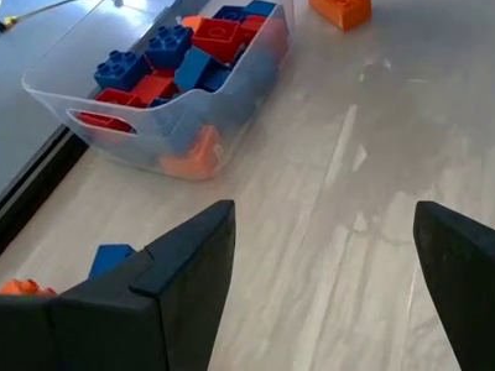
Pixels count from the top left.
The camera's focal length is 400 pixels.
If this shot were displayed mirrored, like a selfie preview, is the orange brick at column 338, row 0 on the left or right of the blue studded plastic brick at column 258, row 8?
left

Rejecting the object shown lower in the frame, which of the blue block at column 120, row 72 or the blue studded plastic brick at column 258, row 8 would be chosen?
the blue studded plastic brick

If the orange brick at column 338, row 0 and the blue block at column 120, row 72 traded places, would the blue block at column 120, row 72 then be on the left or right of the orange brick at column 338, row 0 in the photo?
right

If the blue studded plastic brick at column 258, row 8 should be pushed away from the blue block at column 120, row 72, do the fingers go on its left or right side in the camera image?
left

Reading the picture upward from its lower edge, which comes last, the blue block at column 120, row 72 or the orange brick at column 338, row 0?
the orange brick

